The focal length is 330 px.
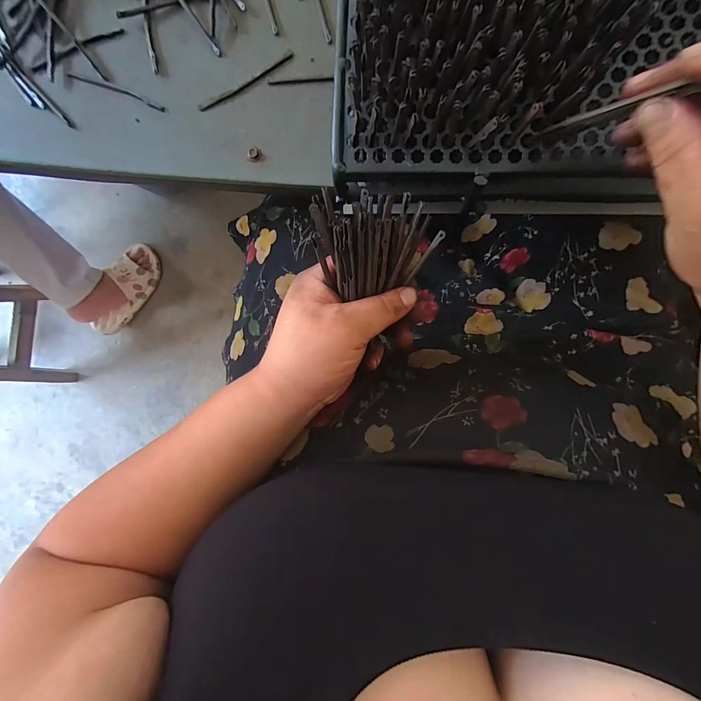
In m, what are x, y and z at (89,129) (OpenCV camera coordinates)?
(-0.252, -0.213, 0.320)

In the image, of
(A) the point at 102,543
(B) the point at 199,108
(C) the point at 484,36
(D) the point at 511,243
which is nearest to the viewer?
(C) the point at 484,36

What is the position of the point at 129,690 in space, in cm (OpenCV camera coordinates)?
(-9.9, 15.2, 14.8)

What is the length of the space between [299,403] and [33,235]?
79.1cm

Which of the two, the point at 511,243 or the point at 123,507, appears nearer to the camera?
the point at 123,507

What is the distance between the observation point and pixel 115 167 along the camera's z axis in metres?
0.322

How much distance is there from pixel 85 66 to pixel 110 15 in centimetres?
4.9

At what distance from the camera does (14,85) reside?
315 mm

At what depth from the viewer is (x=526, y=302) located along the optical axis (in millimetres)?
345

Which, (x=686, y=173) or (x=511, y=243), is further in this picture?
(x=511, y=243)

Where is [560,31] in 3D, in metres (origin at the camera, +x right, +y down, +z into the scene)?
(0.111, -0.169, 0.176)

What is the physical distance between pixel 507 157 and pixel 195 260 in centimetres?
81.6

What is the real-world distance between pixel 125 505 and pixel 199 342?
68.6 cm

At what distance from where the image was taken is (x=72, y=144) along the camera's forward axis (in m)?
0.320

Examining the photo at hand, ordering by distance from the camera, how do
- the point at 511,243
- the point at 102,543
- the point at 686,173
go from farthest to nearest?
the point at 511,243
the point at 102,543
the point at 686,173

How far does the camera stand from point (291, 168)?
30.9 cm

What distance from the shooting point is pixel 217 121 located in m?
0.313

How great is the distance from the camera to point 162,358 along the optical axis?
87.0cm

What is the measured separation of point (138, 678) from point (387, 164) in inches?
11.91

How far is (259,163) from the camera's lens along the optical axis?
0.311m

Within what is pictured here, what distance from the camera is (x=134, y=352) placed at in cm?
86.8

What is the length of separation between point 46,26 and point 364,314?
412 mm

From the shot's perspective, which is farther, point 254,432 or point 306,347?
point 254,432
